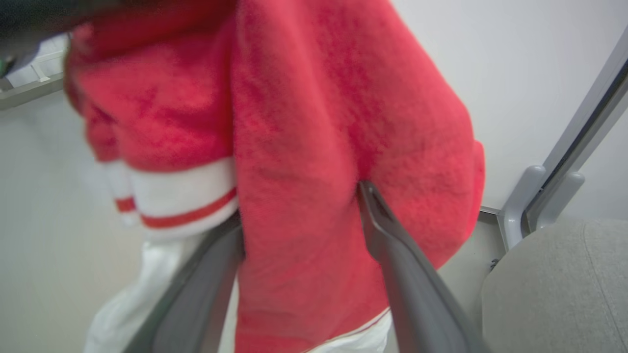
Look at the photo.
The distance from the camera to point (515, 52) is 0.44 metres.
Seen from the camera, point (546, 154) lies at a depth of 0.52 metres.
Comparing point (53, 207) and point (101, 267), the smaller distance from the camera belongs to point (101, 267).
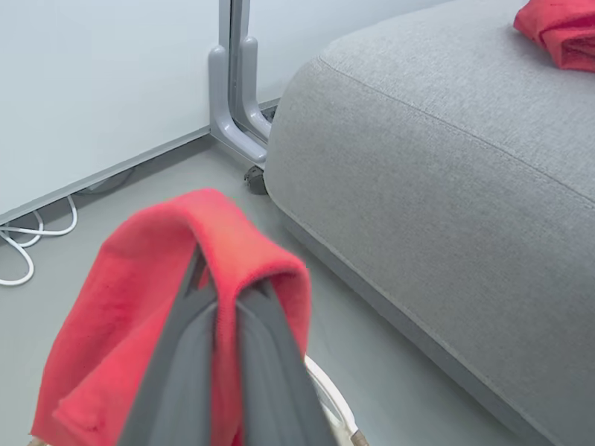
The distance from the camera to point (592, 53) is 0.38 metres.
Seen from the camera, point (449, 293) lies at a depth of 0.40 metres.
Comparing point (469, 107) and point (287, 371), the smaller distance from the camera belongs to point (287, 371).
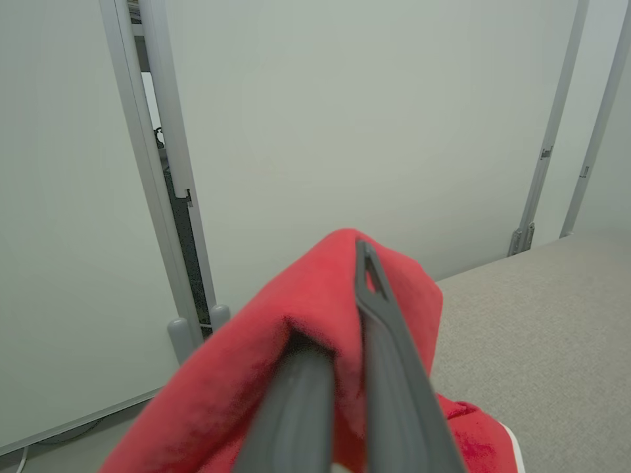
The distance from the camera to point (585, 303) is 0.46 metres.
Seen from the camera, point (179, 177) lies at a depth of 0.57 metres.
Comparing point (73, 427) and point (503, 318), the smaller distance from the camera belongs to point (503, 318).
